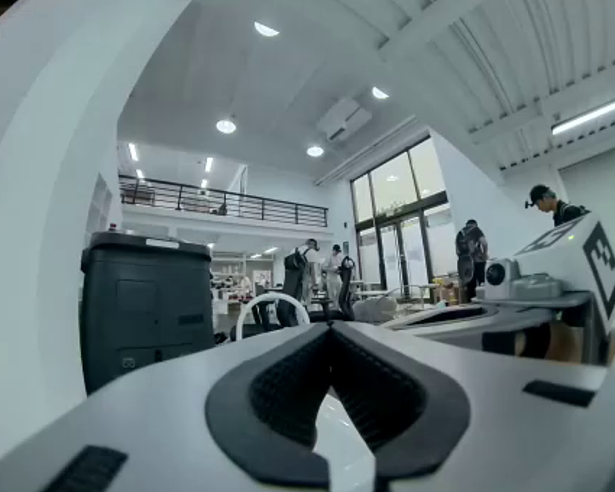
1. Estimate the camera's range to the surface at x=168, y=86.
139.5in
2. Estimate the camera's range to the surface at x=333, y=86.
153.5in
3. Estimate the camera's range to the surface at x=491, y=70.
50.1in
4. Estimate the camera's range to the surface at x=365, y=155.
233.1in
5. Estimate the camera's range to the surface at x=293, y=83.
150.9in
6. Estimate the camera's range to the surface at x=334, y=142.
229.8in
